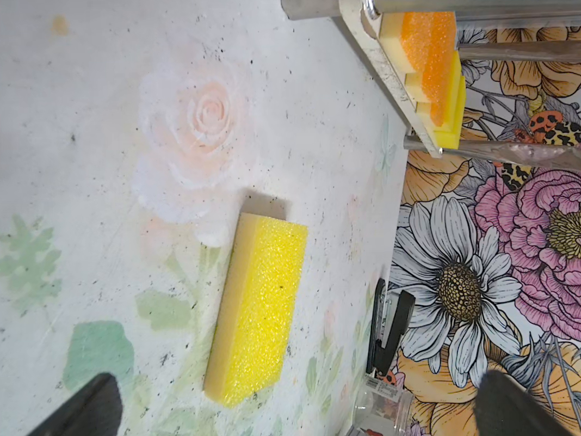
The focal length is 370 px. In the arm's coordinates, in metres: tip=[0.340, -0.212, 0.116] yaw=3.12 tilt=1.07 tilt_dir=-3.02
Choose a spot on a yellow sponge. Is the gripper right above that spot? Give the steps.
Yellow sponge: pixel (257, 303)
Where the gripper would land: (59, 275)
Offset right in the image ≈ 0.101 m
Offset up in the image ≈ -0.070 m
Image right, in the arm's axes = (cos(yaw), sin(yaw)) = (cos(3.12), sin(3.12)) = (-1.000, 0.022)
Image up, in the arm's axes = (-sin(yaw), cos(yaw)) = (-0.022, -1.000)
Move = offset right × image right + offset up × image up = 0.101 × (-1.000, 0.022) + (-0.070) × (-0.022, -1.000) = (-0.099, 0.072) m
New position = tip + move = (0.340, -0.212) + (-0.099, 0.072) = (0.241, -0.140) m
Distance to move = √((-0.099)² + 0.072²) = 0.122 m
Lined up (within 0.02 m)? 0.122 ≥ 0.02, so no
